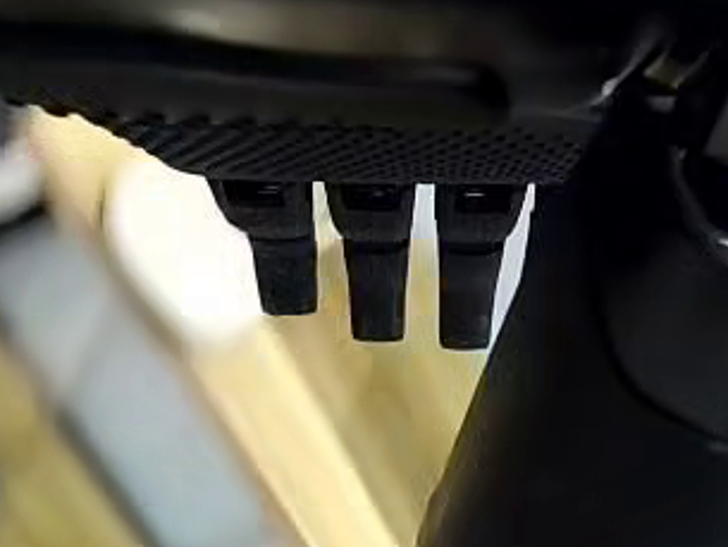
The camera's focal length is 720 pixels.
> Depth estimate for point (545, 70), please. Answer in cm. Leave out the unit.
5.5
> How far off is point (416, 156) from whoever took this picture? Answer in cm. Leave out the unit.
7.7
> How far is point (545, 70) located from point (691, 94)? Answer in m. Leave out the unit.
0.011
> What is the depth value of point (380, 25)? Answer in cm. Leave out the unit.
5.3
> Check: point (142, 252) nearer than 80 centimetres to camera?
Yes.
